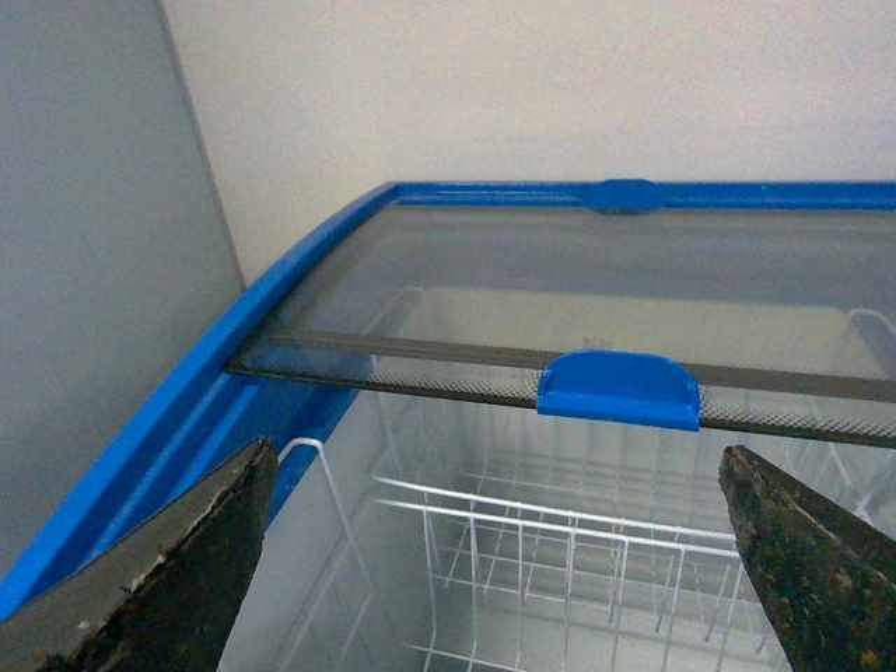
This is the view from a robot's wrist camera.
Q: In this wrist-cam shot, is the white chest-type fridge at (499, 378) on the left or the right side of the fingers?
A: right
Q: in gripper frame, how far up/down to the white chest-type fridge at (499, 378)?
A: down by 10.3 cm
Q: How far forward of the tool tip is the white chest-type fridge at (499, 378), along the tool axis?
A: 18.2 cm
